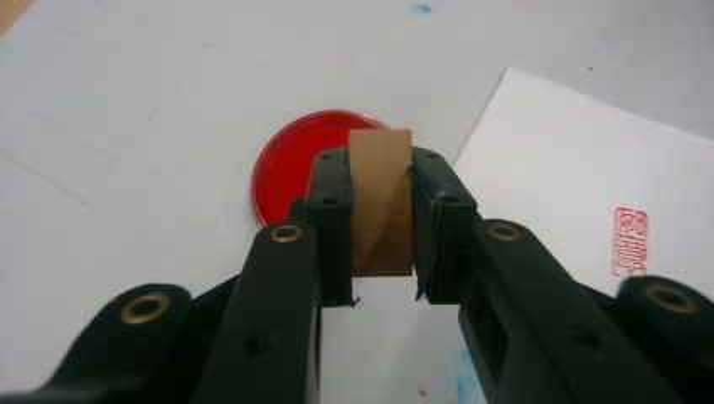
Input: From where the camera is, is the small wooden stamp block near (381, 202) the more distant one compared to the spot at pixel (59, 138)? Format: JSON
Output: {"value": false}
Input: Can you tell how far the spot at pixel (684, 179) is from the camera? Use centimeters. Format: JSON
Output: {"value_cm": 16.8}
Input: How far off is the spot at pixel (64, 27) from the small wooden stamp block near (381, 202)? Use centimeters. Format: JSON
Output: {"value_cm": 29.3}
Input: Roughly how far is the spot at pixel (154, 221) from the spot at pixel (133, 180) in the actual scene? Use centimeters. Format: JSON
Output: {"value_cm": 3.0}
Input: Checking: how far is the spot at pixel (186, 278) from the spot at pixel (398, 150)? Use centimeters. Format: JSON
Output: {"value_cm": 14.1}
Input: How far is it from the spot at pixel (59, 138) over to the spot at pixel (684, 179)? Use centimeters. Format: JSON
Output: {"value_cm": 34.2}
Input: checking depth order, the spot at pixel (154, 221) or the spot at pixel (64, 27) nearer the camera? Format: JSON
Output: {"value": "spot at pixel (154, 221)"}
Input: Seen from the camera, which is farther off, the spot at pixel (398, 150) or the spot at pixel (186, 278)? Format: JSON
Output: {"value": "spot at pixel (186, 278)"}
